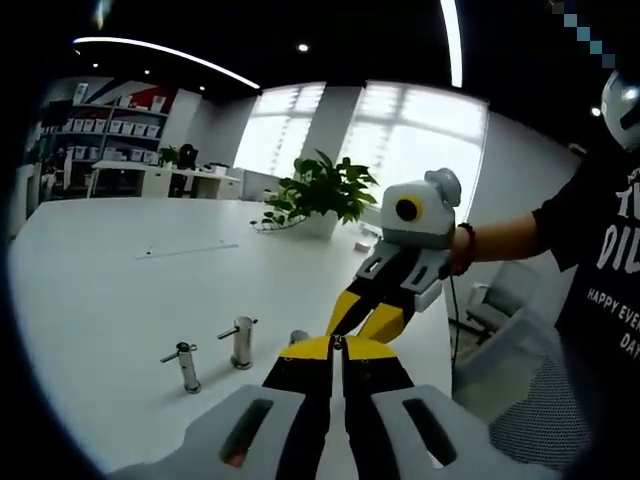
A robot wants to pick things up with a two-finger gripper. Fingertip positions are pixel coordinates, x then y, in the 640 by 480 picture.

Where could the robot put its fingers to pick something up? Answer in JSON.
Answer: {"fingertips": [[203, 351], [267, 337]]}

